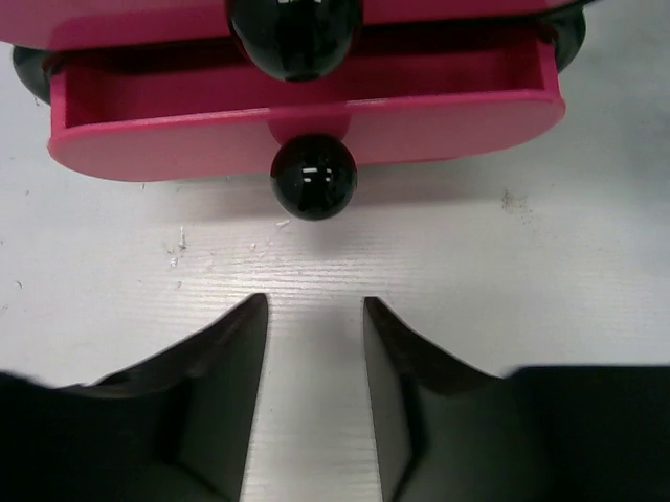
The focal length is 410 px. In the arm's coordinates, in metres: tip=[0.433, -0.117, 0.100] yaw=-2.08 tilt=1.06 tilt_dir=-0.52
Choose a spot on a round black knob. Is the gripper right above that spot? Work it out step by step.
Round black knob: at (312, 173)
Spot straight below the gripper: (316, 313)
Gap right in the image ~ -0.001 m
Gap up in the image ~ 0.039 m
Image right, in the arm's axes = (cos(yaw), sin(yaw)) = (cos(-2.08), sin(-2.08)) = (-0.487, -0.873)
Image up, in the arm's axes = (-sin(yaw), cos(yaw)) = (0.873, -0.487)
Move = gap right * image right + gap up * image up = -0.001 * (-0.487, -0.873) + 0.039 * (0.873, -0.487) = (0.035, -0.018) m
Target = tip + move = (0.433, -0.117) + (0.035, -0.018) = (0.468, -0.135) m
Length of the move = sqrt(0.035**2 + (-0.018)**2) = 0.039 m
Lined up (within 0.02 m)? 0.039 >= 0.02, so no
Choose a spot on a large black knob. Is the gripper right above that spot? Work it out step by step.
Large black knob: at (296, 39)
Spot straight below the gripper: (316, 313)
Gap right in the image ~ -0.004 m
Gap up in the image ~ 0.048 m
Image right, in the arm's axes = (cos(yaw), sin(yaw)) = (cos(-2.08), sin(-2.08)) = (-0.487, -0.873)
Image up, in the arm's axes = (-sin(yaw), cos(yaw)) = (0.873, -0.487)
Move = gap right * image right + gap up * image up = -0.004 * (-0.487, -0.873) + 0.048 * (0.873, -0.487) = (0.044, -0.020) m
Target = tip + move = (0.433, -0.117) + (0.044, -0.020) = (0.477, -0.137) m
Length of the move = sqrt(0.044**2 + (-0.020)**2) = 0.048 m
Lined up (within 0.02 m)? 0.048 >= 0.02, so no
